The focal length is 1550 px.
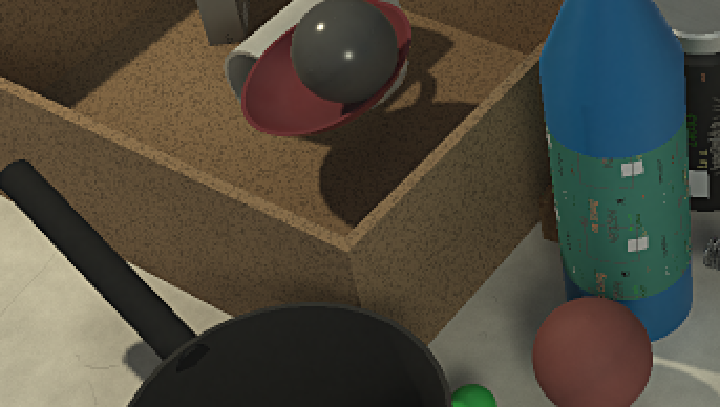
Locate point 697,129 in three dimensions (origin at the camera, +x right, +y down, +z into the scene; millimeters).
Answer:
(201, -44, 907)

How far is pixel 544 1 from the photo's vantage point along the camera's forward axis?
1.049 metres

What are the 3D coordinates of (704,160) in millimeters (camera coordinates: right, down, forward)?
(208, -26, 924)

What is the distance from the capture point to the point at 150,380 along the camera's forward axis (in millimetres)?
816

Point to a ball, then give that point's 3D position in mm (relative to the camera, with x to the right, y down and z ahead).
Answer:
[593, 357], at (124, 82, 821)

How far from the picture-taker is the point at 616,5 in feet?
2.465

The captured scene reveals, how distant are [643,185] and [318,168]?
0.978 feet

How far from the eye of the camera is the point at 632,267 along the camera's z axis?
0.851 metres

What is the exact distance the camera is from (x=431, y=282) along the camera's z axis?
90.2 cm

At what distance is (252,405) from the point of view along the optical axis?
34.59 inches

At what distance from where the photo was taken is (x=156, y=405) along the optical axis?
826 mm

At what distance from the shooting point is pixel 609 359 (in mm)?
821
